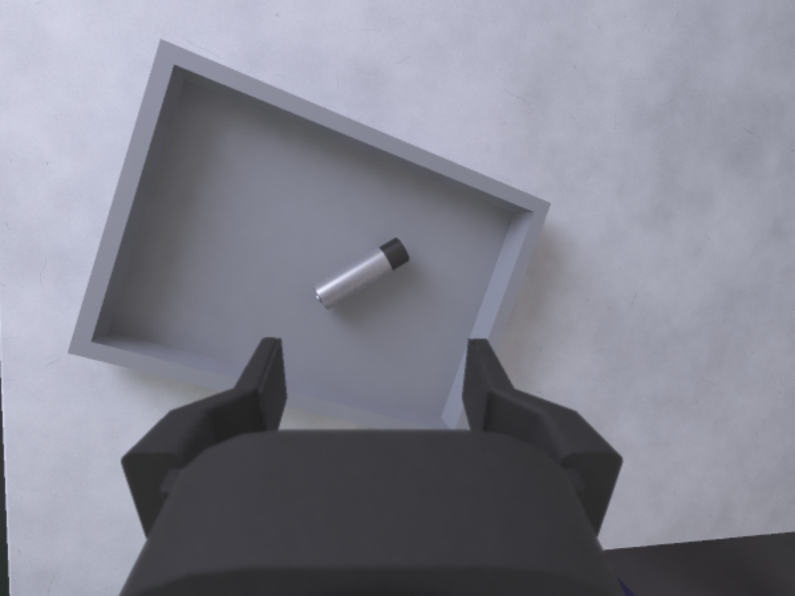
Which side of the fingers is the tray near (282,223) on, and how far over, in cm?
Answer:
left by 4.7 cm
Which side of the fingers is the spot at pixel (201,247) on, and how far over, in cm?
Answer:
left by 8.6 cm
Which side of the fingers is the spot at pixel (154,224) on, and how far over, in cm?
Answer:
left by 10.5 cm
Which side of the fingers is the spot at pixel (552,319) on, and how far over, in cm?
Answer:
right by 10.7 cm
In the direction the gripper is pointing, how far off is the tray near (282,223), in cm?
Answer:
9.8 cm
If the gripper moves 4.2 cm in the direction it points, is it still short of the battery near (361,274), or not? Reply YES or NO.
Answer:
YES
